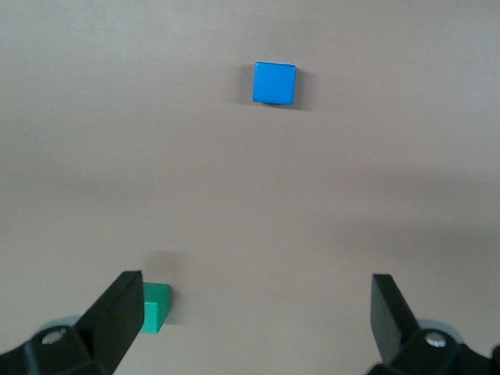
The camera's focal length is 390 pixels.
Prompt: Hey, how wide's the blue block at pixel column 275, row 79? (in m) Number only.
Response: 0.048

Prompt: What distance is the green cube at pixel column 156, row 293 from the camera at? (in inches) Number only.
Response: 22.0

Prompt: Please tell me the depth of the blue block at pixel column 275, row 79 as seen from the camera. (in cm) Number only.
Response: 48.1

